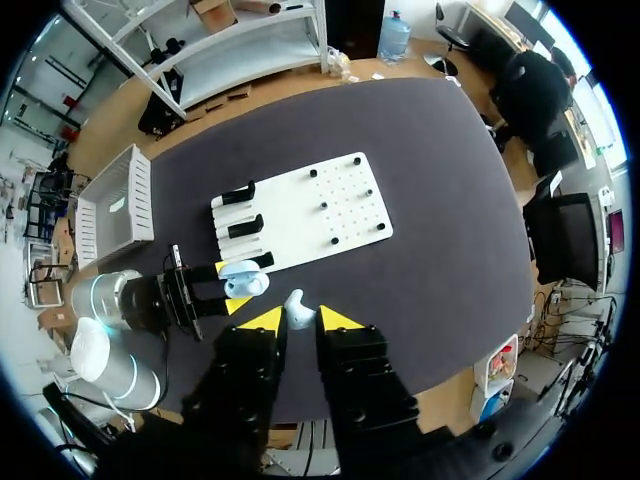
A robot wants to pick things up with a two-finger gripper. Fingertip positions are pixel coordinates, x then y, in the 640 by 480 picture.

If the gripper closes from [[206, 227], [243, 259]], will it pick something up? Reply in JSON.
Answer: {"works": false, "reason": "finger_hits_object"}

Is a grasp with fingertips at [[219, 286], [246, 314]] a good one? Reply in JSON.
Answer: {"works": true}

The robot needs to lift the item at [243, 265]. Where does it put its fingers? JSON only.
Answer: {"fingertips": [[220, 252], [255, 316]]}

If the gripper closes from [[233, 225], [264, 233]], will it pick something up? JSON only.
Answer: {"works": false, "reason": "finger_hits_object"}

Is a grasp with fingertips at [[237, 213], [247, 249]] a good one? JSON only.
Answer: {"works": true}

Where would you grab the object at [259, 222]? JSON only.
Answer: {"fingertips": [[247, 217], [252, 241]]}

